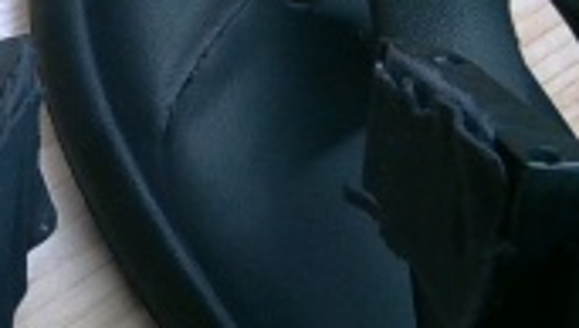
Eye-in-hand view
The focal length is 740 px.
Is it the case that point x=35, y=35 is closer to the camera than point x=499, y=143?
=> no
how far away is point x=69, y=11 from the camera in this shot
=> approx. 15.0 centimeters
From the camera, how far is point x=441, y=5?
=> approx. 14.0 centimeters
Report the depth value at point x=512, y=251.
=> approx. 8.2 centimeters
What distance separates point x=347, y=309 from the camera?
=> approx. 15.8 centimeters
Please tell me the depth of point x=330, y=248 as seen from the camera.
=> approx. 16.3 centimeters
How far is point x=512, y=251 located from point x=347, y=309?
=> approx. 8.0 centimeters
